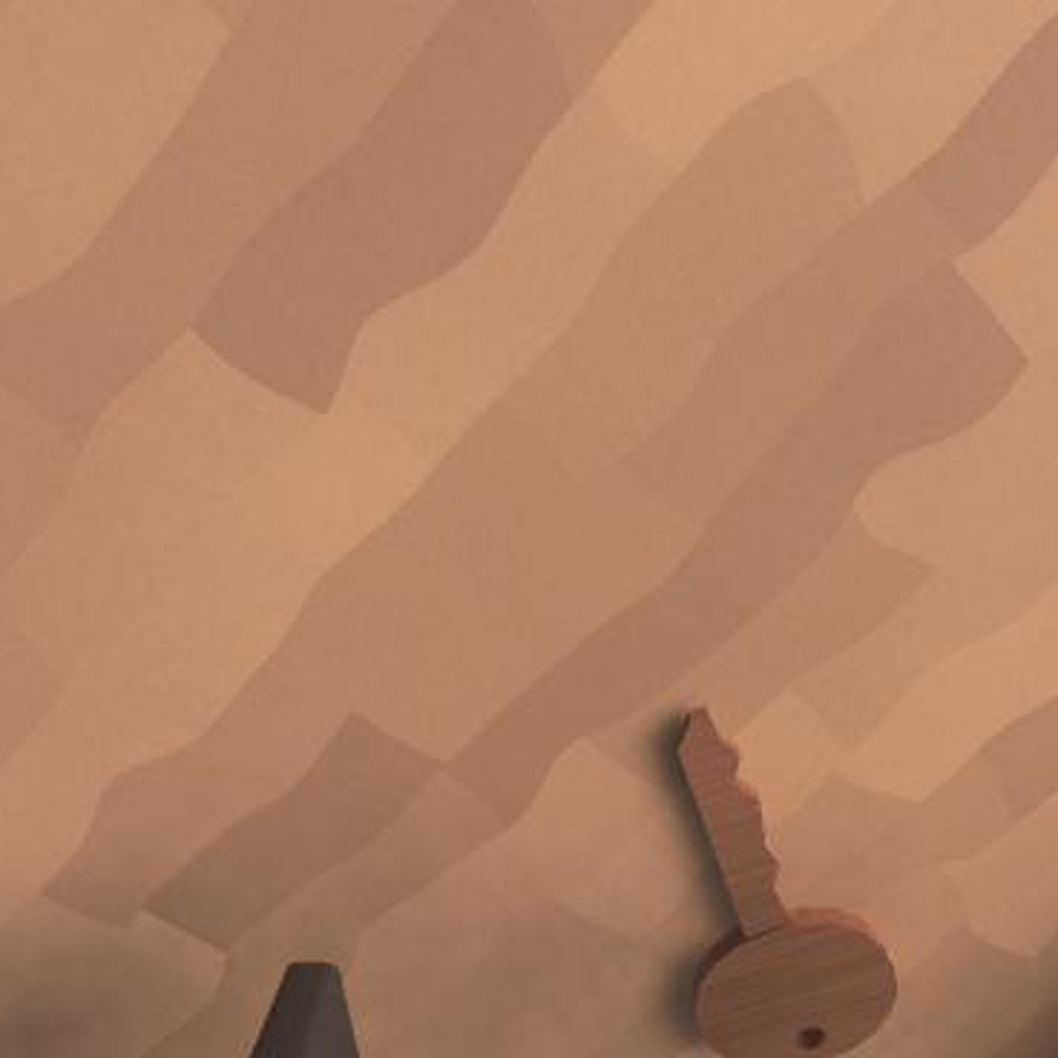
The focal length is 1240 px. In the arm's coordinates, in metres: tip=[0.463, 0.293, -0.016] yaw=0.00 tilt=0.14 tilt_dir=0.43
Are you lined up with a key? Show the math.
Key: pixel (774, 941)
Where the gripper would land: (726, 878)
Error right in the image ~ 0.006 m
Error up in the image ~ -0.010 m
Image right, in the arm's axes = (cos(yaw), sin(yaw)) = (cos(0.00), sin(0.00)) = (1.000, 0.000)
Image up, in the arm's axes = (-sin(yaw), cos(yaw)) = (0.000, 1.000)
Move = error right * image right + error up * image up = 0.006 * (1.000, 0.000) + (-0.010) * (0.000, 1.000) = (0.006, -0.010) m
Target = tip + move = (0.463, 0.293) + (0.006, -0.010) = (0.469, 0.283) m
Length of the move = sqrt(0.006**2 + (-0.010)**2) = 0.012 m
Lined up (within 0.02 m)? 0.012 < 0.02, so yes
